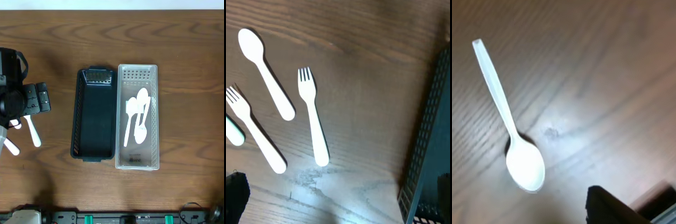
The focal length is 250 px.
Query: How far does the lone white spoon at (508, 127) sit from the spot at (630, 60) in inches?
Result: 5.2 inches
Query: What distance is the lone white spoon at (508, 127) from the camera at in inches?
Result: 9.6 inches
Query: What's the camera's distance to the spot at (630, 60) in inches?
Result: 10.1 inches
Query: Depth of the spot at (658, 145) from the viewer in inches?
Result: 12.8 inches
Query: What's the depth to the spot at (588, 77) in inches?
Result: 9.8 inches
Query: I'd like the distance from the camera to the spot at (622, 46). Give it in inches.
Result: 9.7 inches
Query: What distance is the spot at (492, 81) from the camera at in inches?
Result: 8.6 inches
